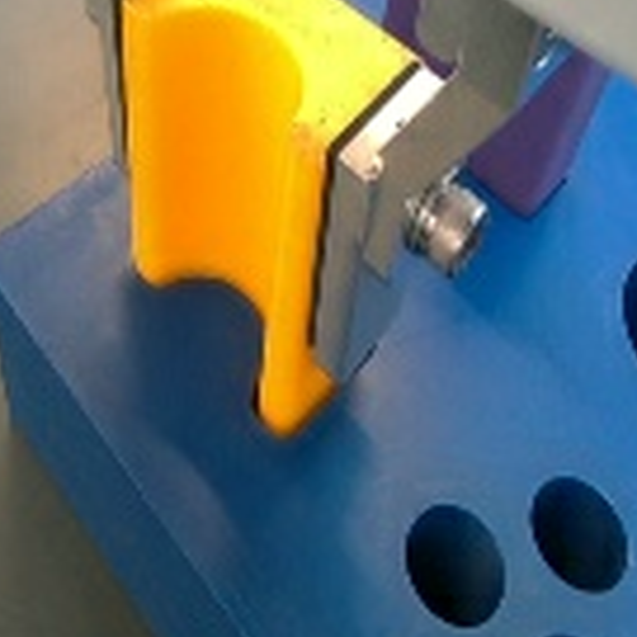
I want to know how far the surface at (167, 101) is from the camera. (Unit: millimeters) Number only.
139

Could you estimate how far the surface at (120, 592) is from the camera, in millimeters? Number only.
177

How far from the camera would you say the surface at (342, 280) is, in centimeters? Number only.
12.4

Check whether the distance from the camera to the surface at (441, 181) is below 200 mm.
Yes

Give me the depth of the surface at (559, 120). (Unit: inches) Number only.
6.7

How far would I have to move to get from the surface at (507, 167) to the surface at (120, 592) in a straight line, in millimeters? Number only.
121

